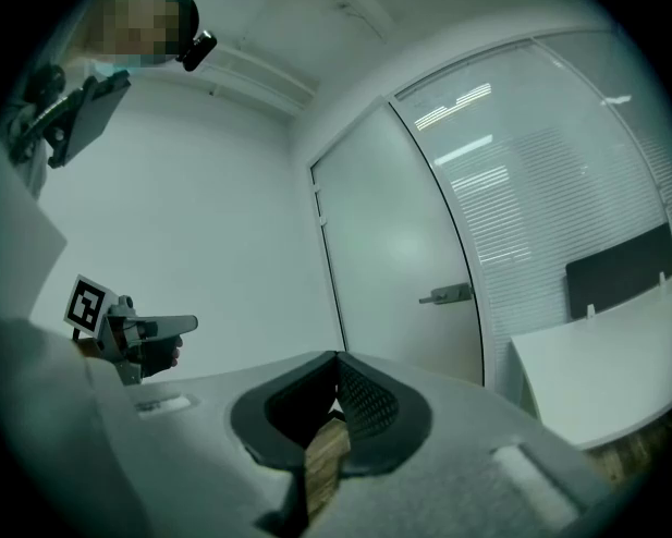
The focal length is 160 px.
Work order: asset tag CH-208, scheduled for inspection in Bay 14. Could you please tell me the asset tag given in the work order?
CH-208
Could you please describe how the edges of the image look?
Dark and curved, with wide-angle distortion.
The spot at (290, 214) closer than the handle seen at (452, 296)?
Nope
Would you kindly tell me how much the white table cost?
I'm sorry, but the photo can't tell me what the table cost.
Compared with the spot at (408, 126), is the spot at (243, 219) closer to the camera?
Nope
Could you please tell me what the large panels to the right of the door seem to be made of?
They seem to be made of glass.
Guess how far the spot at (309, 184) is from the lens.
About 134.9 cm
